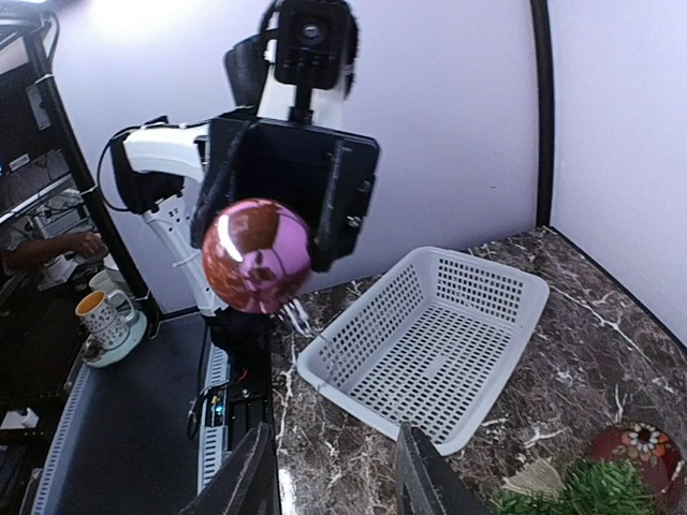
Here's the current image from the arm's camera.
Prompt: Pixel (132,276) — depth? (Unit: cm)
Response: Looks like 75.1 cm.

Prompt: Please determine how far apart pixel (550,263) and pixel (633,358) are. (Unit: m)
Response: Looks like 0.297 m.

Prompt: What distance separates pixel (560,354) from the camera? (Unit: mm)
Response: The depth is 515 mm.

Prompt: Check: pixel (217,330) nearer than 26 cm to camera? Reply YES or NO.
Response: NO

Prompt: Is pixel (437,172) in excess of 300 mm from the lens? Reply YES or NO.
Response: YES

